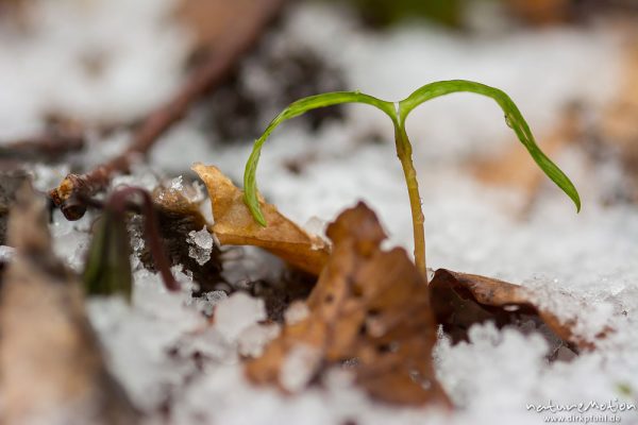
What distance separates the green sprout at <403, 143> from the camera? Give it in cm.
12.7

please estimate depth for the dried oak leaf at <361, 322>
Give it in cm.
11.6

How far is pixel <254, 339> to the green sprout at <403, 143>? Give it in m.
0.031

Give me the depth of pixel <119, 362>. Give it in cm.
10.7

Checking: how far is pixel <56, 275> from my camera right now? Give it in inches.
4.1

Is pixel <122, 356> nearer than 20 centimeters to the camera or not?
yes

